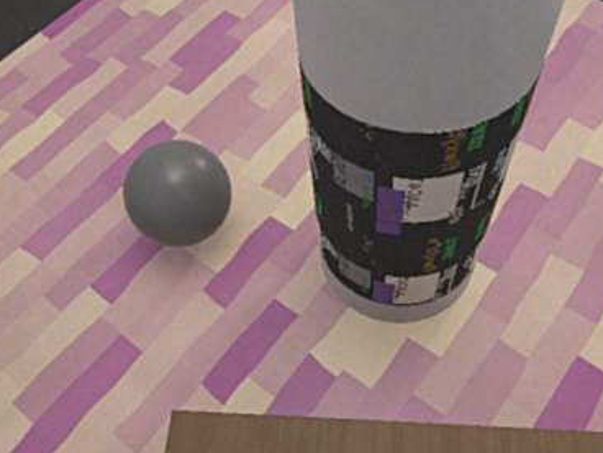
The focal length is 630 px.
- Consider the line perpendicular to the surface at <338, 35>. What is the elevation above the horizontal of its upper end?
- 24 deg.
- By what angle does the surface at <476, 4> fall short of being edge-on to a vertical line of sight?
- 24 deg.
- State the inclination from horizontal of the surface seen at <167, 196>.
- 38 deg.
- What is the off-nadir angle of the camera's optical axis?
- 31 deg.
